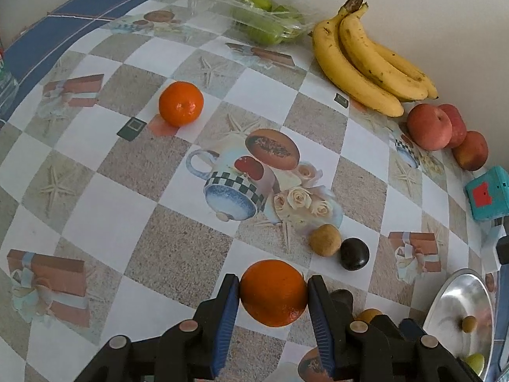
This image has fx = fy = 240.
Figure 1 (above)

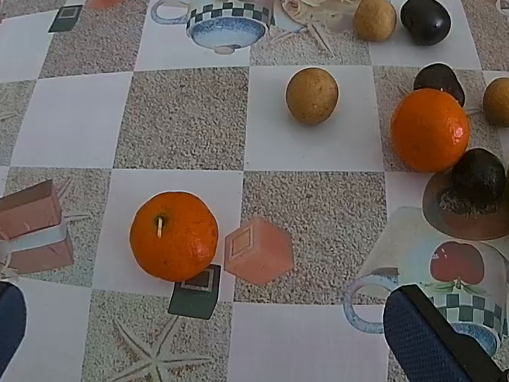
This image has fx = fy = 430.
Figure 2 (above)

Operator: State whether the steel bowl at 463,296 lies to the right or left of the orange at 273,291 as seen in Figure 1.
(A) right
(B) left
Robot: A
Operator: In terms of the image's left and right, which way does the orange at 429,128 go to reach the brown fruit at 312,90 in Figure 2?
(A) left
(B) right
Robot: A
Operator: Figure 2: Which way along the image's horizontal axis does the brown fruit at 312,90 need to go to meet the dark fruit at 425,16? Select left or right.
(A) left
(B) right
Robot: B
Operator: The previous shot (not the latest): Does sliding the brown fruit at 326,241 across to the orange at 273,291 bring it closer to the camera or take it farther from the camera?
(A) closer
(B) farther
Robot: A
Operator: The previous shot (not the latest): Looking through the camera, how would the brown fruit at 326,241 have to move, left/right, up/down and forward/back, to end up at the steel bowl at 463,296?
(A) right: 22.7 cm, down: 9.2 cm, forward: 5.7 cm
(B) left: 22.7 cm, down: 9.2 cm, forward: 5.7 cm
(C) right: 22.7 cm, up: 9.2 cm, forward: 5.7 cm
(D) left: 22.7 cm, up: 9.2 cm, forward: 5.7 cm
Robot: A
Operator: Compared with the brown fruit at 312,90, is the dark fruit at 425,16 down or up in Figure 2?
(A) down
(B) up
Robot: B
